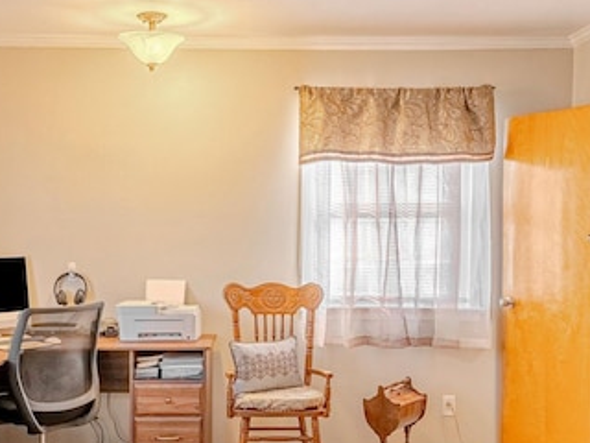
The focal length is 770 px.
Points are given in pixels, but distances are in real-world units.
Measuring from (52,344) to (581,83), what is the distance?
321cm

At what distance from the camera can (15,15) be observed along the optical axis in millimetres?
4030

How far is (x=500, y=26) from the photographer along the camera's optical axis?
4283 millimetres

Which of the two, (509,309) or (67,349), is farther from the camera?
(509,309)

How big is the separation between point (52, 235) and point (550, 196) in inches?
111

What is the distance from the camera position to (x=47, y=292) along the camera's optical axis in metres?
4.46

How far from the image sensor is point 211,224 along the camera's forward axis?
14.9 ft

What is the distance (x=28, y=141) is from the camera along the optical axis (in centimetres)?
447

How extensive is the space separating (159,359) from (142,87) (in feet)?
5.18

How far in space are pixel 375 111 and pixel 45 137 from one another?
1916 millimetres

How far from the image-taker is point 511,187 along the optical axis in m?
4.48

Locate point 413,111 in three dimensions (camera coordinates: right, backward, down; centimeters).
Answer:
(68, -447, -62)

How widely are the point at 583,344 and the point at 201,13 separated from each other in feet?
8.47

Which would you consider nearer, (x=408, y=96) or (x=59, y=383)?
(x=59, y=383)

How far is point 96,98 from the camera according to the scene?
4.50m

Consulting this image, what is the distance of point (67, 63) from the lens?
449 cm

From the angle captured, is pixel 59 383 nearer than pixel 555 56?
Yes

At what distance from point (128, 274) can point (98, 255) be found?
20cm

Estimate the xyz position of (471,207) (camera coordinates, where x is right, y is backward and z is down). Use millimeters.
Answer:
(1020, -4527, -76)

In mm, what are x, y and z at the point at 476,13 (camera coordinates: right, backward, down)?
(919, -4023, -1048)

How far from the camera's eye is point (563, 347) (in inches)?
161
